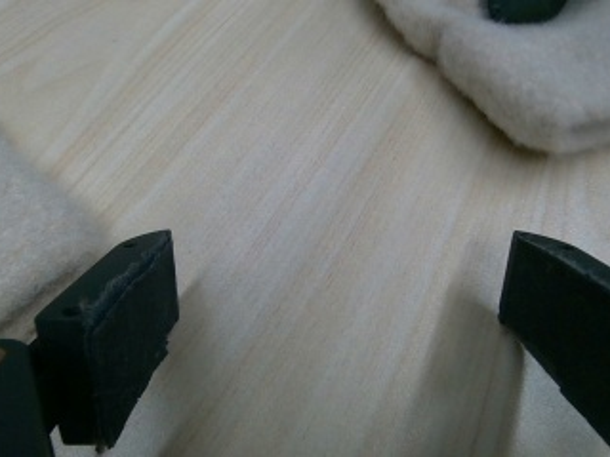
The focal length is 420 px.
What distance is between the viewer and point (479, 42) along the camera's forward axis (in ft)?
0.41

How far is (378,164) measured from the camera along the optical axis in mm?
126

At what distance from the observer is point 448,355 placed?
0.10 meters

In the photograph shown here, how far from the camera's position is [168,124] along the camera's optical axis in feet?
0.43

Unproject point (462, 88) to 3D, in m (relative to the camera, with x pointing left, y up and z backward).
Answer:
(-0.051, 0.045, -0.134)

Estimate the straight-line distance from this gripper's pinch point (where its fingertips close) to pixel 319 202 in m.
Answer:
0.02

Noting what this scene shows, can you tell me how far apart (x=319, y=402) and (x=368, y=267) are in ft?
0.12

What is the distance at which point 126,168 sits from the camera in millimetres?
124

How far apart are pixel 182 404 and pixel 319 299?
0.133 feet

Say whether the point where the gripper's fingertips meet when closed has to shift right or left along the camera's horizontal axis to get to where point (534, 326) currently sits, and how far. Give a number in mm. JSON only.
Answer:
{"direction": "right", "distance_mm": 37}

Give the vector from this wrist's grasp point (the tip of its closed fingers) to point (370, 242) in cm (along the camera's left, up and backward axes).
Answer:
(-0.9, 0.4, 0.0)

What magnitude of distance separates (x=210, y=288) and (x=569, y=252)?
81 millimetres

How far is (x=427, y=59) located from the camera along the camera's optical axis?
0.483 ft

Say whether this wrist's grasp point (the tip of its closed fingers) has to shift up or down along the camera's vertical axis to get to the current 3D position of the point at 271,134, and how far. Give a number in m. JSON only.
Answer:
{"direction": "up", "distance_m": 0.037}

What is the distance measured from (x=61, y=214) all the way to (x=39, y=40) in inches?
3.07

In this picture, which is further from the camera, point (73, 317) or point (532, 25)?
point (532, 25)

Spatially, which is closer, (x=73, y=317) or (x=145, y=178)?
(x=73, y=317)

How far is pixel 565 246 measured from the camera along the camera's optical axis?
0.08m

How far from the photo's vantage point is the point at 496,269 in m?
0.11

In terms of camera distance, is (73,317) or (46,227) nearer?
(73,317)

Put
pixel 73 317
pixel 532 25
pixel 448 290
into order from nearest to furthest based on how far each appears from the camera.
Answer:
pixel 73 317 < pixel 448 290 < pixel 532 25

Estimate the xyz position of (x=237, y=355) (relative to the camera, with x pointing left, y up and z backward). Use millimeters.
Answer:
(16, -31, -100)

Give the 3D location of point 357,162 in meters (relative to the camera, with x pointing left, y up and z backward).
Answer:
(-0.016, 0.020, -0.126)

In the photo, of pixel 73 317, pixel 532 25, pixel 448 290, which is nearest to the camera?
pixel 73 317

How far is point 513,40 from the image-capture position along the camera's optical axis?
124mm

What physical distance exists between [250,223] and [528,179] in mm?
84

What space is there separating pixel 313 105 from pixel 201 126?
0.04 m
